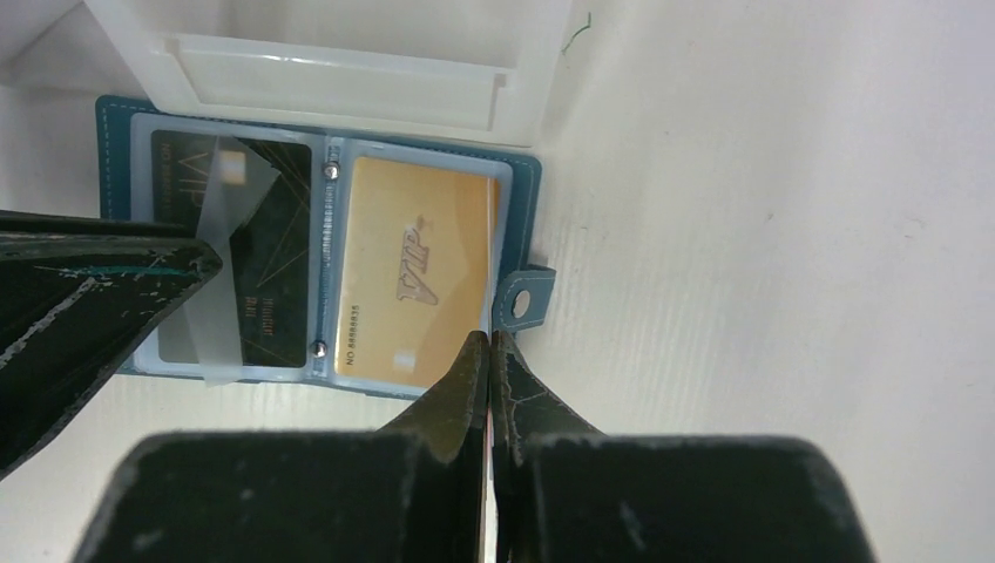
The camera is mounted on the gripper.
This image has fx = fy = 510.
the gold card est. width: 55 mm
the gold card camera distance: 187 mm
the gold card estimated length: 85 mm
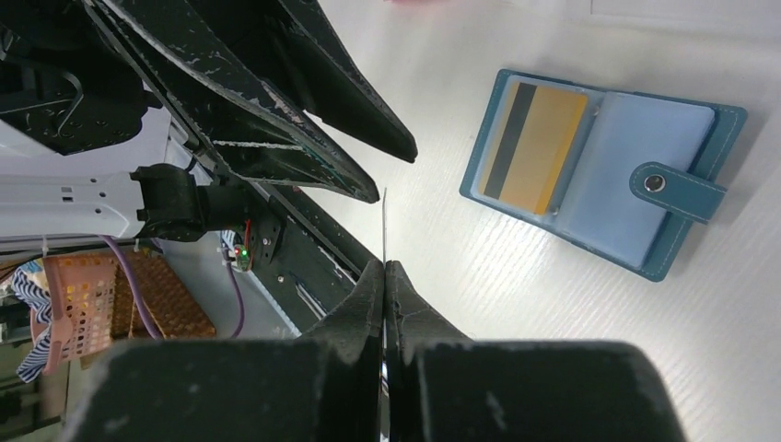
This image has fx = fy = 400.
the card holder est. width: 100 mm
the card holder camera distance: 257 mm
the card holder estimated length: 161 mm
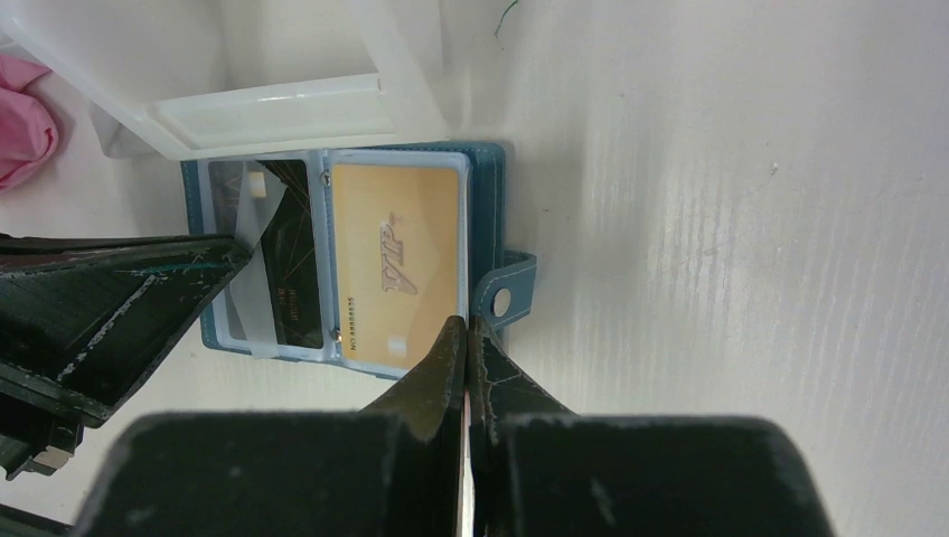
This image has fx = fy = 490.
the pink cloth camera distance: 248 mm
